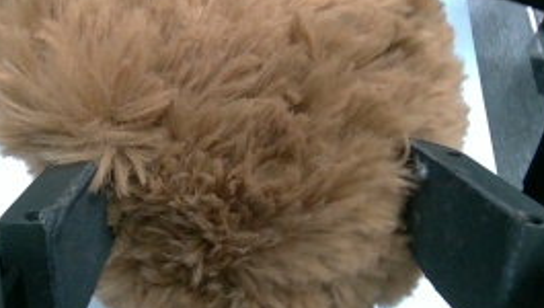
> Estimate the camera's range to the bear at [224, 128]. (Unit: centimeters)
I'd estimate 8.5 cm.
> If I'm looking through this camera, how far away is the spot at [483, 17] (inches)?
Looks like 60.1 in.
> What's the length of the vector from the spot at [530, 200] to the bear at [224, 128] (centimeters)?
That's roughly 5.3 cm.
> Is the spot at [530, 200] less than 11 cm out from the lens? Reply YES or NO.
YES.
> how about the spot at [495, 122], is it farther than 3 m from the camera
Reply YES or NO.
NO.
